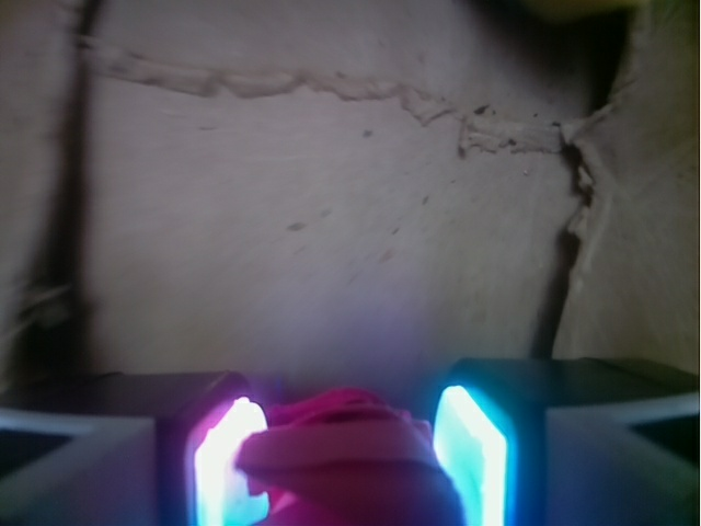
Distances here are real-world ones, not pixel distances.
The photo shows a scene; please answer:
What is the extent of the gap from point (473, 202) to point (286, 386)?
0.184ft

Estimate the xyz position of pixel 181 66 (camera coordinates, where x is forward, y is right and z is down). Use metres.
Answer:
(0.068, -0.030, -0.039)

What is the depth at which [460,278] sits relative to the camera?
0.08 meters

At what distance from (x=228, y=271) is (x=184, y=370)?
0.079ft

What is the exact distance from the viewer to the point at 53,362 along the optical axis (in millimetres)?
72

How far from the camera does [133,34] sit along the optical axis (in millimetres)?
66

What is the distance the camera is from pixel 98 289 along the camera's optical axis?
7.3 centimetres

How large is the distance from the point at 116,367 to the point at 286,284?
0.135 ft

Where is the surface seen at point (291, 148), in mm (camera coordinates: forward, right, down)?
(72, -8, -24)

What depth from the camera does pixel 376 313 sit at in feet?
0.25

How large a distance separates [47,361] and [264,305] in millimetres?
46

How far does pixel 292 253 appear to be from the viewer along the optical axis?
7.5 cm

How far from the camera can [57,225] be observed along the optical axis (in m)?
0.07

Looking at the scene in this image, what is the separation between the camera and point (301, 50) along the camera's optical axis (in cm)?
6.9

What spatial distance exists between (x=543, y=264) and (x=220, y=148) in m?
0.07

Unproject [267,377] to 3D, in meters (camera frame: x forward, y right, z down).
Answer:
(0.078, -0.014, 0.024)

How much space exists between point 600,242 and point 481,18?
0.05m

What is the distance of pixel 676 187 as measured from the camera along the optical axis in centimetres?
7.4
